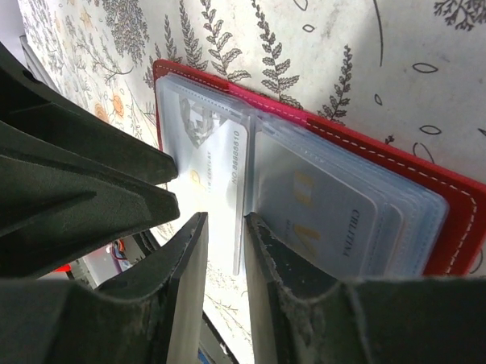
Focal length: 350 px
fingertips to the small red folding card holder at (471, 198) - 9 centimeters
